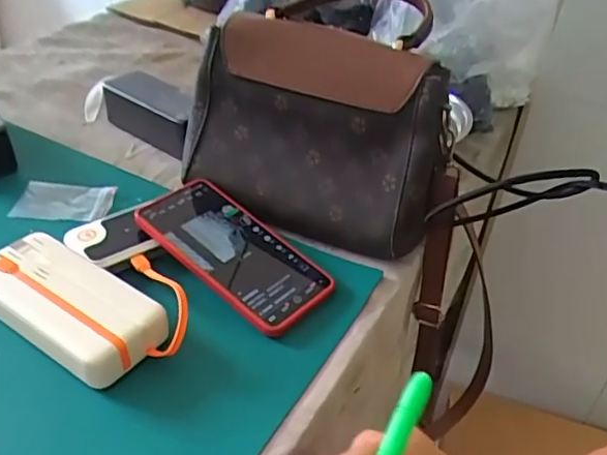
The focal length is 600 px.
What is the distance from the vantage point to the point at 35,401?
39.7 cm

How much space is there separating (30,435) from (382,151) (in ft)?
1.040

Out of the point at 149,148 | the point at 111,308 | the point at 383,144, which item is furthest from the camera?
the point at 149,148

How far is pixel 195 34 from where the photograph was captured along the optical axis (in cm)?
83.7

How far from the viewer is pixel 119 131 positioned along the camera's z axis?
2.176ft

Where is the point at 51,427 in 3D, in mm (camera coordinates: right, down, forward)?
(-156, 124, 385)

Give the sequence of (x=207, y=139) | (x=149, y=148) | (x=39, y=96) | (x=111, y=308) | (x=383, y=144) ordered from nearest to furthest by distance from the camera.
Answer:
(x=111, y=308), (x=383, y=144), (x=207, y=139), (x=149, y=148), (x=39, y=96)

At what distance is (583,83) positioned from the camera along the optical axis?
87.0 cm

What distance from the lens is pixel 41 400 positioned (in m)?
0.398

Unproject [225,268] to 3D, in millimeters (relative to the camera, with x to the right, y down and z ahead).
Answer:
(-61, 32, 479)

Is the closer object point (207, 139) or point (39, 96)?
point (207, 139)

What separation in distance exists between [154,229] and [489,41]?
41.8cm

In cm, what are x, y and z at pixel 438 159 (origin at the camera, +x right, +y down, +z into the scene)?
(11.6, -5.8, 50.9)

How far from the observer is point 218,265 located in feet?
1.578

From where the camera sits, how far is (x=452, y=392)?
1.168m

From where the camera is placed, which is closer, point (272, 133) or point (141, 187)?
point (272, 133)

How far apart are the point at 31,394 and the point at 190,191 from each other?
20.8 centimetres

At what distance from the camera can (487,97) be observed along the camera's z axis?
2.372 ft

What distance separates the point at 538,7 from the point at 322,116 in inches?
12.54

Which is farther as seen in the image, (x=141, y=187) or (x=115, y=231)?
(x=141, y=187)

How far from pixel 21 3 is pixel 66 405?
3.800 ft

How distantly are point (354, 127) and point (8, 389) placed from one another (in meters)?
0.309

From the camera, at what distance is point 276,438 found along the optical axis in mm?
390
